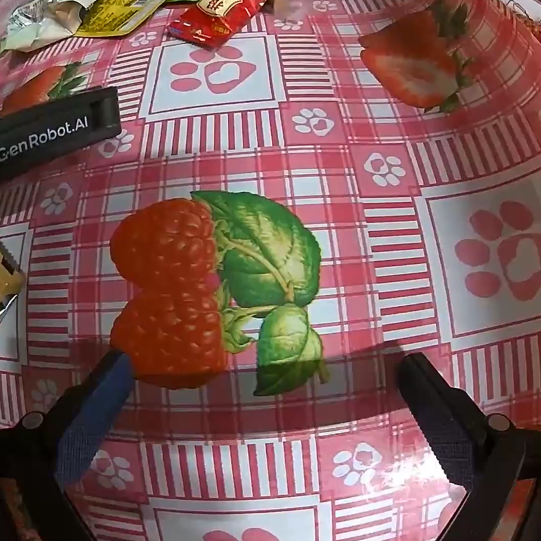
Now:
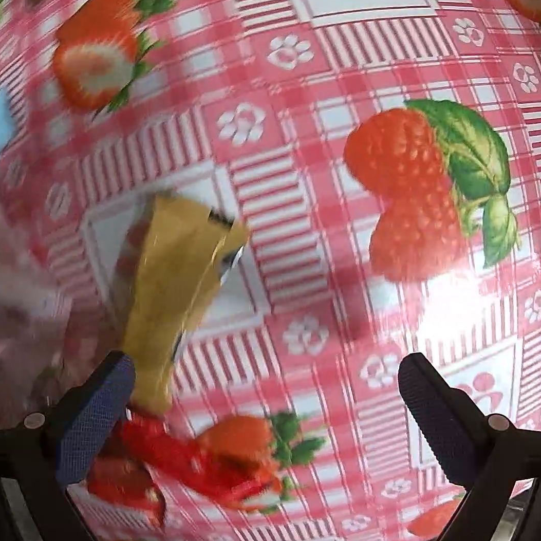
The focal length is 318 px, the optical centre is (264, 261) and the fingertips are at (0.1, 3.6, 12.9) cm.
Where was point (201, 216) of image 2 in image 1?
out of view
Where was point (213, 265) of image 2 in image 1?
out of view
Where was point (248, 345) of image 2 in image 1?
[8, 385]
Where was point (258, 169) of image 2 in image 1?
[50, 237]
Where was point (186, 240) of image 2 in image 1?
out of view
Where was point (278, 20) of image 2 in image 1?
[123, 115]
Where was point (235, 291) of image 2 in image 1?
[9, 335]
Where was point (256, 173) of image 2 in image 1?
[48, 240]
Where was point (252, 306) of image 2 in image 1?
[16, 353]
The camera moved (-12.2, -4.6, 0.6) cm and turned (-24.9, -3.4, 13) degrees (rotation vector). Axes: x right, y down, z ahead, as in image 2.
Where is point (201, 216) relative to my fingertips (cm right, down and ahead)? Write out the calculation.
Same point in image 1: out of view, so can't triangulate
Depth by eye ≈ 14.7 cm
Right of the camera = (x - centre x) * depth / focal length = (201 - 264) * 14.7 / 318 = -2.9 cm
Down from the camera = (y - centre y) * depth / focal length = (216 - 261) * 14.7 / 318 = -2.1 cm
From the fingertips = (right, down, depth) - fingertips = (-2.9, -2.1, 14.7) - (0.1, 3.6, 12.9) = (-3.0, -5.7, 1.8) cm
Is that point where the fingertips would close? no
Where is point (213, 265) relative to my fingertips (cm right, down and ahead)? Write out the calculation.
Same point in image 1: out of view, so can't triangulate
Depth by eye ≈ 15.0 cm
Right of the camera = (x - centre x) * depth / focal length = (213 - 264) * 15.0 / 318 = -2.4 cm
Down from the camera = (y - centre y) * depth / focal length = (265 - 261) * 15.0 / 318 = 0.2 cm
From the fingertips = (right, down, depth) - fingertips = (-2.4, 0.2, 15.0) - (0.1, 3.6, 12.9) = (-2.5, -3.4, 2.1) cm
Is that point where the fingertips would close? no
